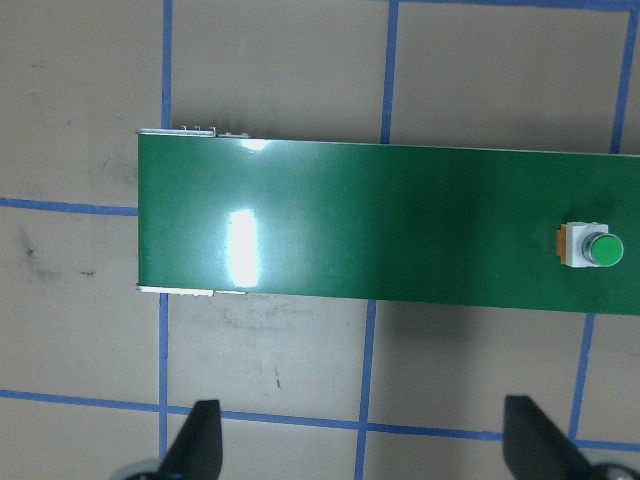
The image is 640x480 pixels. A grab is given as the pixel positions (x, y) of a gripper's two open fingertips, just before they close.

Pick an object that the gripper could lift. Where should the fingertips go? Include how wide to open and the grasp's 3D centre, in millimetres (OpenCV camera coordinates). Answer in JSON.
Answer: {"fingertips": [[550, 257], [615, 230]], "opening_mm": 61, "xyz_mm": [231, 6, 415]}

